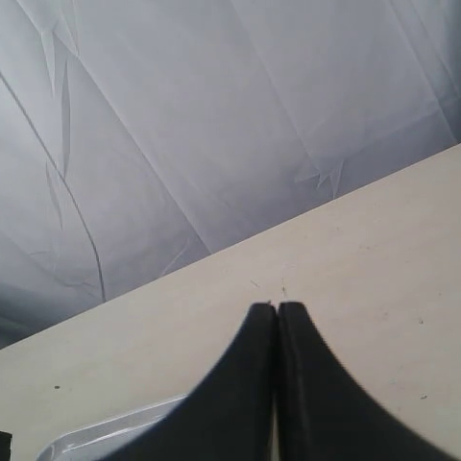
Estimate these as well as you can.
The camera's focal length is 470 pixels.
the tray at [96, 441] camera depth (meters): 0.46
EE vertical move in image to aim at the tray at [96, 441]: down
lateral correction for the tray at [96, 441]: left
